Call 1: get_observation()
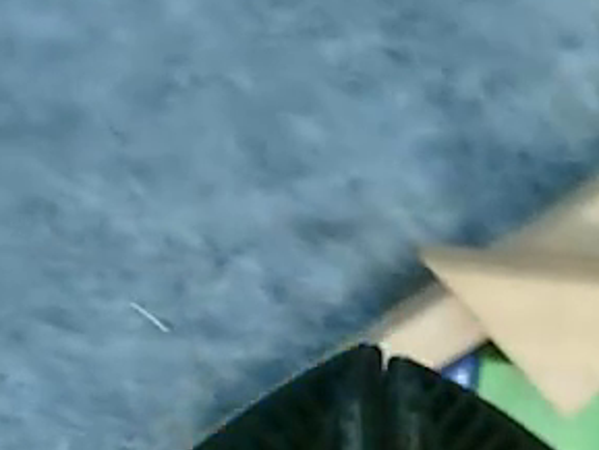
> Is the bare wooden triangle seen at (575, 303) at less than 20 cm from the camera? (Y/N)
Y
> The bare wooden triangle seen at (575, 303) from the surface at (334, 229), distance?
roughly 4.2 cm
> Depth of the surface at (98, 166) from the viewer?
roughly 16.1 cm
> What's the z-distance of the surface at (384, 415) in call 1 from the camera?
roughly 11.9 cm
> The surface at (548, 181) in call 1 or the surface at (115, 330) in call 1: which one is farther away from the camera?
the surface at (115, 330) in call 1
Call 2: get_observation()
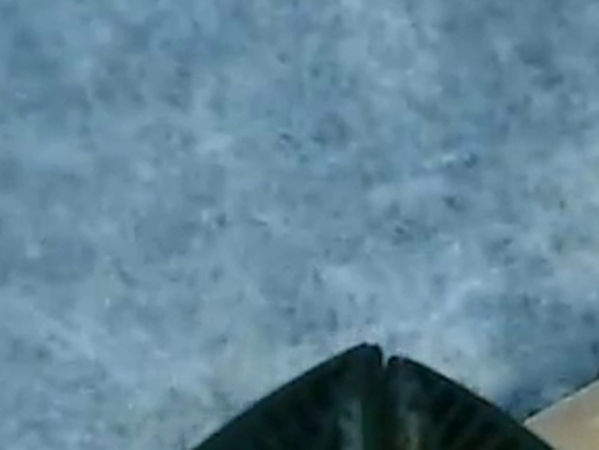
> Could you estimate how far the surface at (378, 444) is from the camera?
roughly 11.7 cm
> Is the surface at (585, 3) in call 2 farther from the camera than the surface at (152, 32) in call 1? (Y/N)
N
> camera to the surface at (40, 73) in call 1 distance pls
roughly 15.6 cm
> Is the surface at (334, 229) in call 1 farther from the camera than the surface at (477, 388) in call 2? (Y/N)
Y
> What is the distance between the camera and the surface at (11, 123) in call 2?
roughly 13.1 cm
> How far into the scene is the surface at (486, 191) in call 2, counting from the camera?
roughly 12.5 cm
